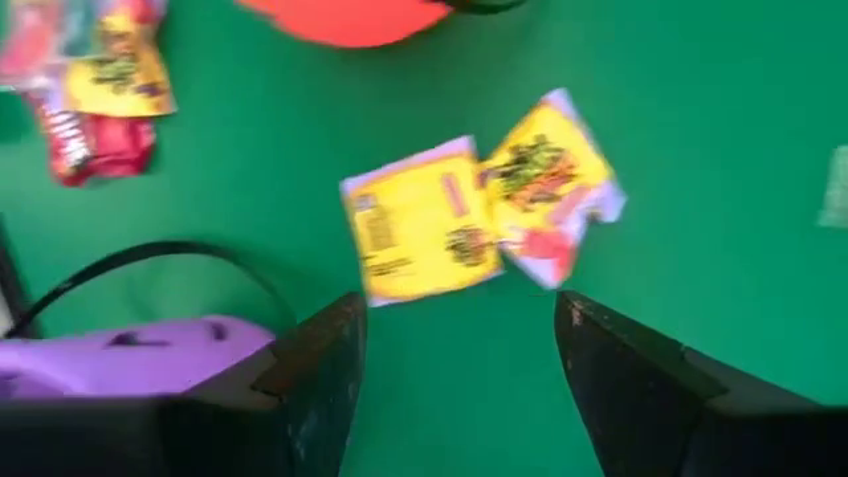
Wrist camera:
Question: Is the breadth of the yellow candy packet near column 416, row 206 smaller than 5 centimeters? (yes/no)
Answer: No.

